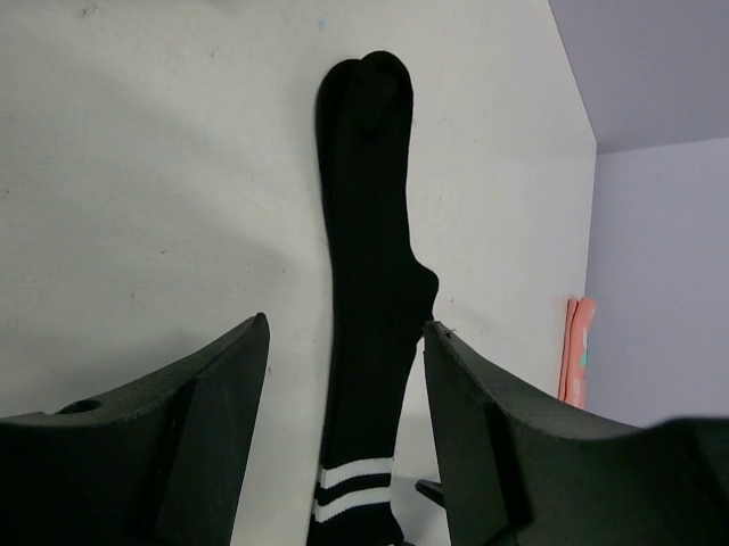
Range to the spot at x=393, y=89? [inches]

10.3 in

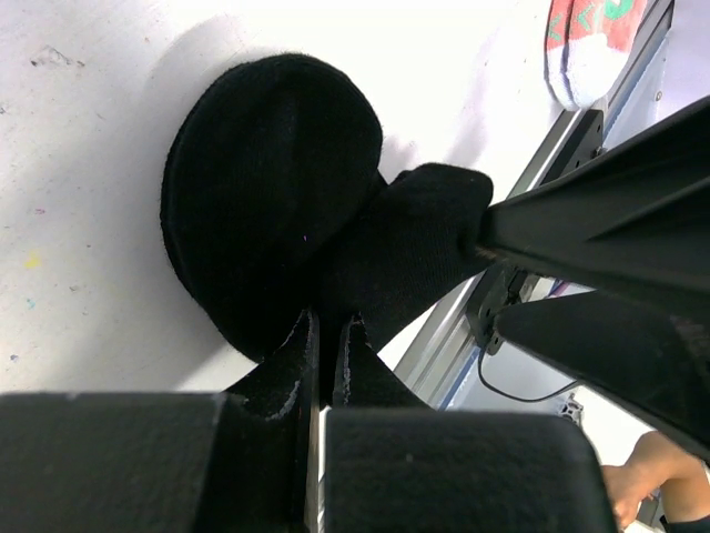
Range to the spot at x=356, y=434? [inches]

1.3 in

